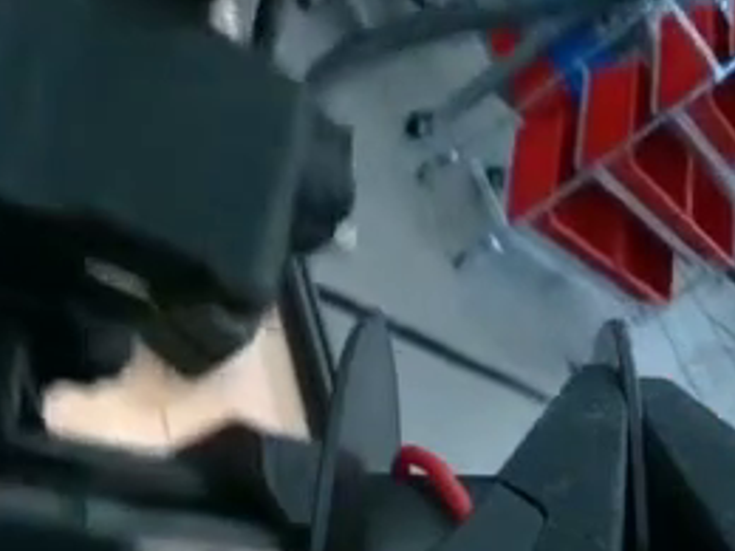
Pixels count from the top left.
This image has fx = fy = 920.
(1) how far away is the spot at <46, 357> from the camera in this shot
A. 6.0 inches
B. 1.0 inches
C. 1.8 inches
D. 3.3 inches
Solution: A
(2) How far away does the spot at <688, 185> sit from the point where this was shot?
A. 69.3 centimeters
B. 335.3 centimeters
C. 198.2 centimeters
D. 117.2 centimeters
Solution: B
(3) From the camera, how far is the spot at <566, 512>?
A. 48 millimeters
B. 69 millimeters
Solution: B
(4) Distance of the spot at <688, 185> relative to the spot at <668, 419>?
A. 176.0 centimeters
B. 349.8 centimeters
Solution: B
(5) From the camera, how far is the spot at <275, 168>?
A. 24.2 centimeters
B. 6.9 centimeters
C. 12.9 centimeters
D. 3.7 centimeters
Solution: C
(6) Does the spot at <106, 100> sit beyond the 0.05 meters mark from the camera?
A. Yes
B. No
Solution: A
